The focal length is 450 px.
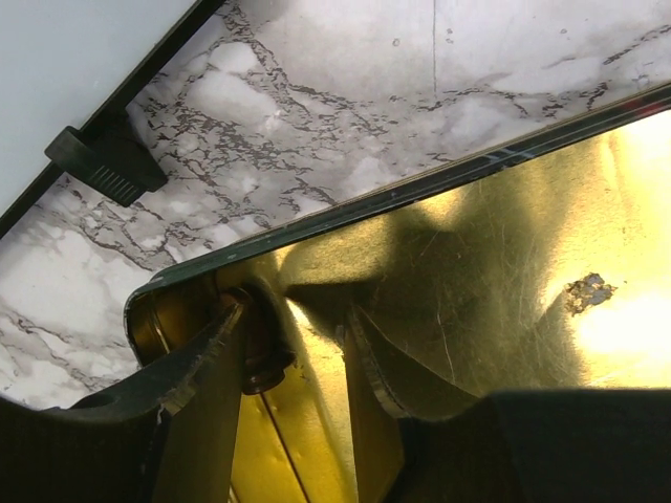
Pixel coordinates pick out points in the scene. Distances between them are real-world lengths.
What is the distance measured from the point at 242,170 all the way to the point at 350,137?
0.041 meters

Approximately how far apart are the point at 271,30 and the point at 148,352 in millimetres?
109

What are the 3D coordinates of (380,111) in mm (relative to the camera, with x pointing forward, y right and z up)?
(145, 14, 44)

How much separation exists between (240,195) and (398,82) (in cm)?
6.7

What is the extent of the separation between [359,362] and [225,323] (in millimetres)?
40

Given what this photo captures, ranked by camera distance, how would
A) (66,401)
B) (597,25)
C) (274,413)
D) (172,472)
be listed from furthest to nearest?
(66,401) > (274,413) > (597,25) > (172,472)

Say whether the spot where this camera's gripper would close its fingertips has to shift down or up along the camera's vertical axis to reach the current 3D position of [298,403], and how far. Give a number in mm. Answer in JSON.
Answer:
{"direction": "down", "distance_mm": 39}

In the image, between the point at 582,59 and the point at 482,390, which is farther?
the point at 482,390

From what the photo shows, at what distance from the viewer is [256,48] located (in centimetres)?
15.1

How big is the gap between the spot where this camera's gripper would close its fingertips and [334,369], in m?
0.034

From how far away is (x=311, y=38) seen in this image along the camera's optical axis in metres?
0.145

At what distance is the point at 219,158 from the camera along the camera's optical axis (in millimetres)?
164

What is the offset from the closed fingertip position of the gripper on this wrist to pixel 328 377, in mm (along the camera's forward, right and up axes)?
(22, 11, -27)

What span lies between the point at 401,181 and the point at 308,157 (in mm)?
32

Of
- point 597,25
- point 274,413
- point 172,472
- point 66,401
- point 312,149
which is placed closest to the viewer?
point 172,472

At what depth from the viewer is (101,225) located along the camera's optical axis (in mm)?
187

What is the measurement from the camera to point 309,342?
0.169 meters

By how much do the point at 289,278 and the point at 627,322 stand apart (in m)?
0.108

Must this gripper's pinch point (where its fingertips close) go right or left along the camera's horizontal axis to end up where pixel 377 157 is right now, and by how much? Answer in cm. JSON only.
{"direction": "right", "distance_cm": 2.7}

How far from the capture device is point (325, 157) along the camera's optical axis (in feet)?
0.504

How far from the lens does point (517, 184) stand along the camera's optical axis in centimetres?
13.6

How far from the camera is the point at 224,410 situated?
10.7 cm

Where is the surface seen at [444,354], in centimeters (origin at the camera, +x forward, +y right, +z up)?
(15.6, 3.7, -3.5)

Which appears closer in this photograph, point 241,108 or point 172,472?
point 172,472

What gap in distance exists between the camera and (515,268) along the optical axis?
0.142 m

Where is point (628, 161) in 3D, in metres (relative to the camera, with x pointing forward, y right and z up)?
(0.128, 0.081, 0.025)
